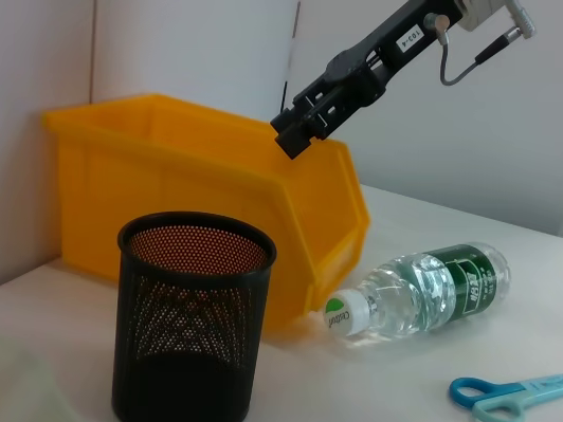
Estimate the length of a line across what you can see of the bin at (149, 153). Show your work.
Actual size ≈ 24.0 cm
Opposite edges: (58, 170), (361, 250)
Apparent size = √((361 − 58)² + (250 − 170)²) = 313 px
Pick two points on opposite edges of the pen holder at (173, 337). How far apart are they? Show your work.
Actual size ≈ 7.4 cm
Opposite edges: (117, 325), (260, 331)
Apparent size = √((260 − 117)² + (331 − 325)²) = 143 px
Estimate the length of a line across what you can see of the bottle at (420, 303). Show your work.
Actual size ≈ 5.9 cm
Opposite edges: (404, 256), (429, 330)
Apparent size = √((429 − 404)² + (330 − 256)²) = 78 px
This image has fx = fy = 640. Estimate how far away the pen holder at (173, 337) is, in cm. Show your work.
Depth = focal length × actual size ÷ apparent size = 640 × 7.4 ÷ 143 = 33.1 cm
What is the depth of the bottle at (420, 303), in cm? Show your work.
Depth = focal length × actual size ÷ apparent size = 640 × 5.9 ÷ 78 = 48.4 cm
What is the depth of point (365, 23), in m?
0.82
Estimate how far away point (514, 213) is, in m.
0.85
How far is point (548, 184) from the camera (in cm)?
82.3
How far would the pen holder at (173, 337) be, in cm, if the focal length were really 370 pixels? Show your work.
Depth = focal length × actual size ÷ apparent size = 370 × 7.4 ÷ 143 = 19.1 cm
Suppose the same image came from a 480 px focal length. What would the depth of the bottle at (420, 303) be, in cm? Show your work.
Depth = focal length × actual size ÷ apparent size = 480 × 5.9 ÷ 78 = 36.3 cm
